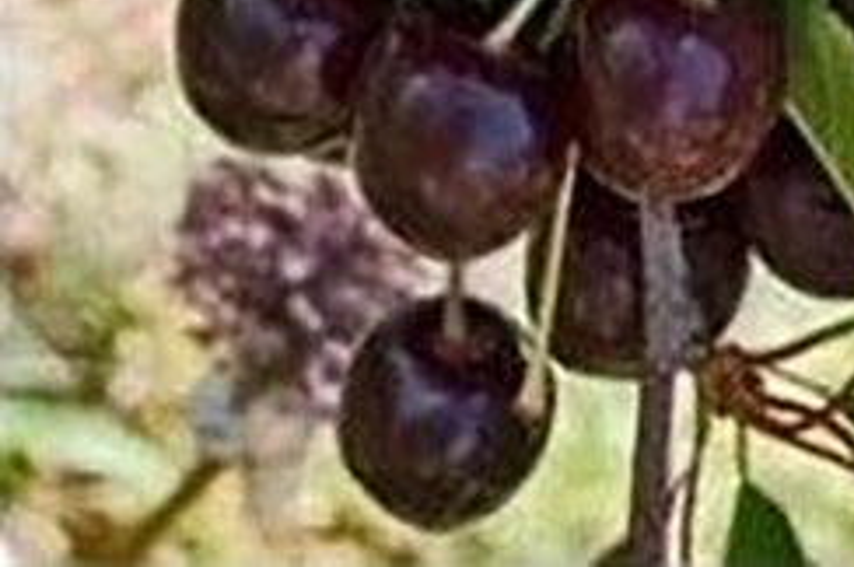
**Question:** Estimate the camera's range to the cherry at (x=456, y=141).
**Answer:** 71.1 cm

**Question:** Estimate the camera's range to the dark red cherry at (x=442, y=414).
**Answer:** 77.1 cm

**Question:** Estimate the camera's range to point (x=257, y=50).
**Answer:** 73.4 cm

